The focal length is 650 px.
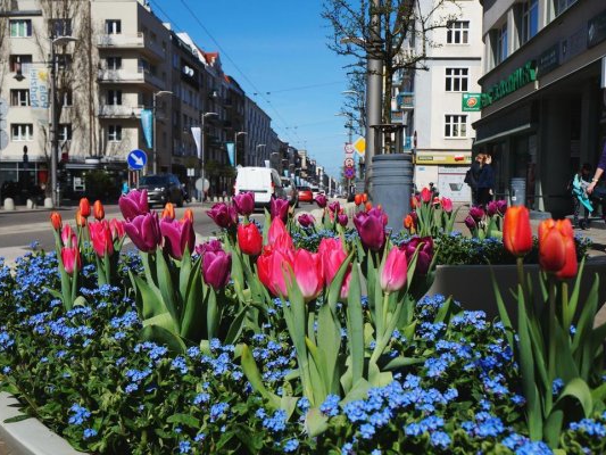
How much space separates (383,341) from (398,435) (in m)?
0.48

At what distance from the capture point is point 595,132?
1748 cm

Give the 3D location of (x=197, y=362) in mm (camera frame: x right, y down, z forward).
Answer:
(-383, 488, 2370)

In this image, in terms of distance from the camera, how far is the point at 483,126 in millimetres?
28726

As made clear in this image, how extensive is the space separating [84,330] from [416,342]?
1.38 metres

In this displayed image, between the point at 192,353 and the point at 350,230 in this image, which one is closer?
the point at 192,353

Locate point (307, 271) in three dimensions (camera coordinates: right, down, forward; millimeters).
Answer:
(14, 133, 1979)

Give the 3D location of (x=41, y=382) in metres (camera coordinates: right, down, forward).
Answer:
(-0.97, 0.58, 2.44)

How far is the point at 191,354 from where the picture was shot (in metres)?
2.39

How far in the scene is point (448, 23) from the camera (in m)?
12.9

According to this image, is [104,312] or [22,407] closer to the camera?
[22,407]

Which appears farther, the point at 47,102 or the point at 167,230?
the point at 47,102

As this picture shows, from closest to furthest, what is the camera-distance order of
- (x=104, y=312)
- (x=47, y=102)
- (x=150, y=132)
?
(x=104, y=312), (x=47, y=102), (x=150, y=132)

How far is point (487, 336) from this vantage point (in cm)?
264

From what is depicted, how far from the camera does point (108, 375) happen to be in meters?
2.32

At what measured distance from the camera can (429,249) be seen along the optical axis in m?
2.50

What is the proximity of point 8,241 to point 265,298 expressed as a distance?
438 inches

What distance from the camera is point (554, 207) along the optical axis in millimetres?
20694

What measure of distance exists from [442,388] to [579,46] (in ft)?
55.3

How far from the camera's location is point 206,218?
22639 mm

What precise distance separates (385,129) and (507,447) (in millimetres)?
9546

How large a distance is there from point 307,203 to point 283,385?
164ft

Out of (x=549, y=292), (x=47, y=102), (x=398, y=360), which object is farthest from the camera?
(x=47, y=102)
